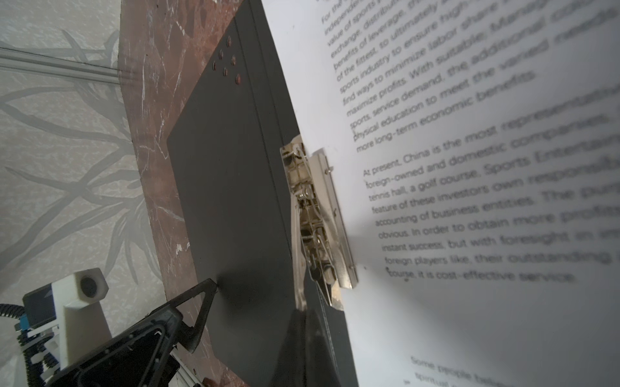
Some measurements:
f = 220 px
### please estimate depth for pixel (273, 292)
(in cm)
17.8

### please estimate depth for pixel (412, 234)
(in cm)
9.2

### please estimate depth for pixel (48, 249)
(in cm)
48.7

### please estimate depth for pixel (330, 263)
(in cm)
12.2

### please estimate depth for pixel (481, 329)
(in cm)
7.9

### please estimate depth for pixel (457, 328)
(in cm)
8.5

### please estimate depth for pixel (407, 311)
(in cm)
9.8

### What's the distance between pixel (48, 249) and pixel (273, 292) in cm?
62.8

